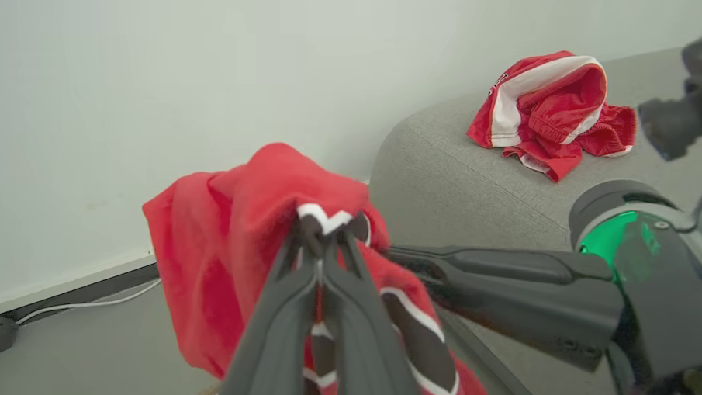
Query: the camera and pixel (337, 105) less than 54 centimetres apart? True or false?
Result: False.
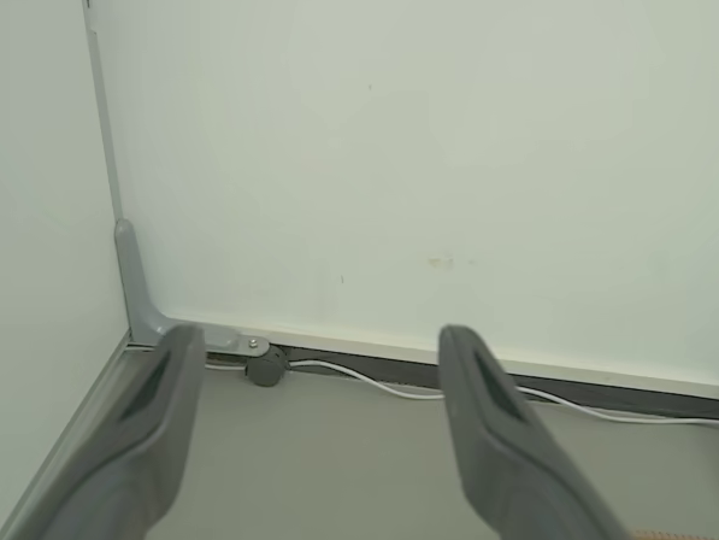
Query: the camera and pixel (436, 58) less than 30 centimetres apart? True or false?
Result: False.
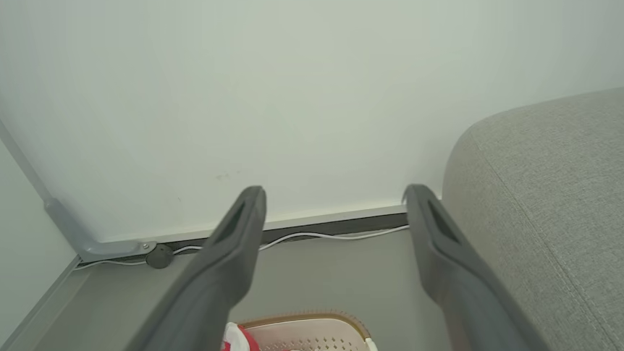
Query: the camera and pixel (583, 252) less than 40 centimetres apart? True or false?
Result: True.
